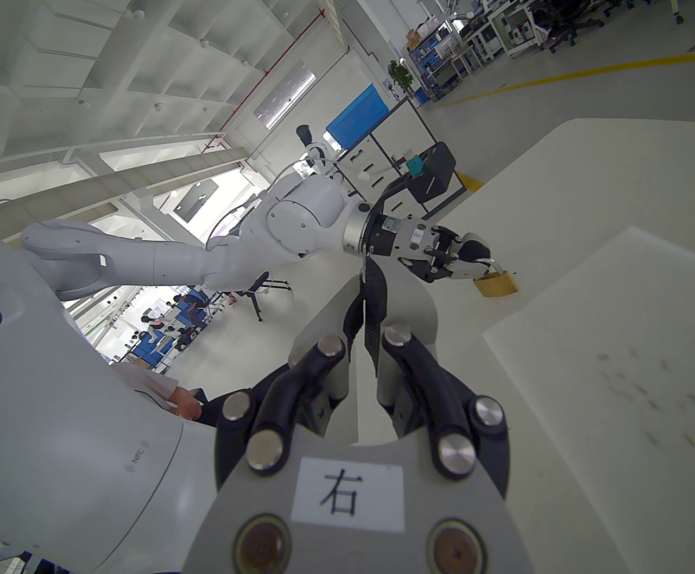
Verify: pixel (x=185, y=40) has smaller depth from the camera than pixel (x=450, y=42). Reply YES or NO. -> YES.
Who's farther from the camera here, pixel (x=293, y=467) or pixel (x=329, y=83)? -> Pixel (x=329, y=83), by depth.
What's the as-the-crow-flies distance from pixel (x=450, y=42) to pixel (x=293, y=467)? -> Straight line: 6.4 meters.
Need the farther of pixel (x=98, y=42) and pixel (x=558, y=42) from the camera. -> Pixel (x=558, y=42), it's more distant.
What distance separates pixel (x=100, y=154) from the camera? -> The depth is 3.3 meters.
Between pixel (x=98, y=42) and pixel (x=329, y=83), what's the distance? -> Roughly 3.9 meters.
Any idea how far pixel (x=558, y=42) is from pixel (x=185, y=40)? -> Roughly 4.8 meters.
